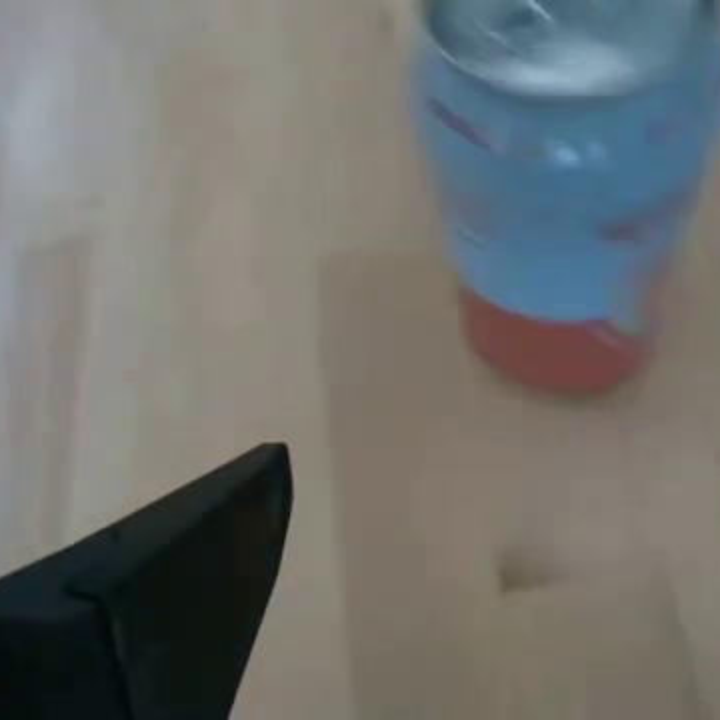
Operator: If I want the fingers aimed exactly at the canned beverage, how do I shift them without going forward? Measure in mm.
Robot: 11 mm right / 60 mm up
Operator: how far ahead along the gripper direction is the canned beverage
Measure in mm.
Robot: 33 mm
